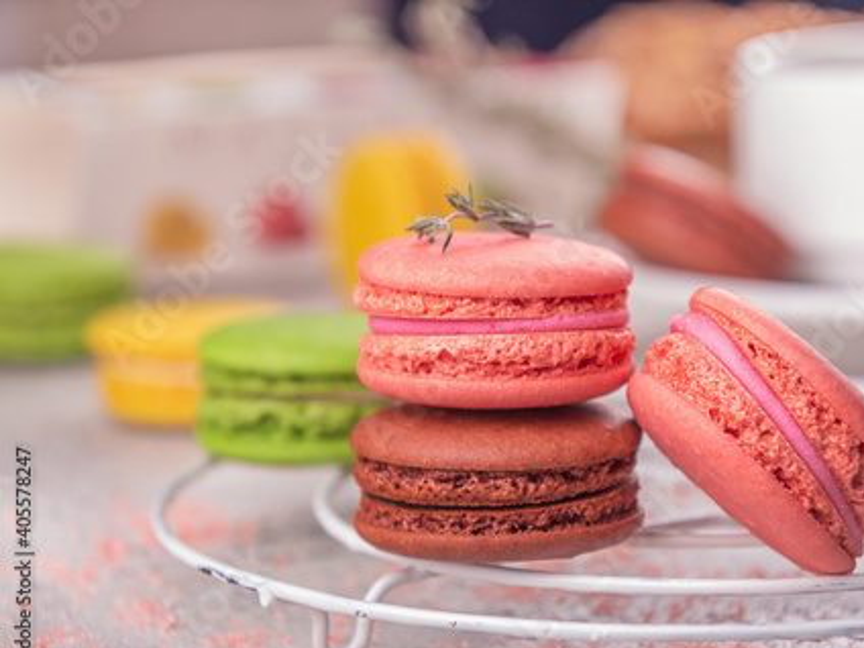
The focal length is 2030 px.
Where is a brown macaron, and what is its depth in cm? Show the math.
Position in the image: (496, 481)
Edges: (357, 481), (634, 479)
Apparent span = sqrt((634 - 357)^2 + (481 - 479)^2) = 277 px
True span: about 4.4 cm
Distance = focal length * true span / apparent span = 2030 * 4.4 / 277 = 32.2 cm
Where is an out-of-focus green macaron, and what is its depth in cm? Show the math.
Position in the image: (284, 390)
Edges: (198, 412), (355, 369)
Apparent span = sqrt((355 - 198)^2 + (412 - 369)^2) = 163 px
True span: about 3.1 cm
Distance = focal length * true span / apparent span = 2030 * 3.1 / 163 = 38.6 cm
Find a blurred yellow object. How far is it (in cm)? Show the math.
Position in the image: (159, 355)
Edges: (102, 394), (270, 300)
Apparent span = sqrt((270 - 102)^2 + (394 - 300)^2) = 193 px
True span: about 4.5 cm
Distance = focal length * true span / apparent span = 2030 * 4.5 / 193 = 47.3 cm
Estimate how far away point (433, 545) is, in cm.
32.0
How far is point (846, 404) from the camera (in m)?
0.307
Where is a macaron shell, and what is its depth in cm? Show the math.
Position in the image: (508, 541)
Edges: (365, 538), (642, 520)
Apparent span = sqrt((642 - 365)^2 + (538 - 520)^2) = 278 px
True span: about 4.4 cm
Distance = focal length * true span / apparent span = 2030 * 4.4 / 278 = 32.1 cm
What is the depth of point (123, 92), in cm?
60.8
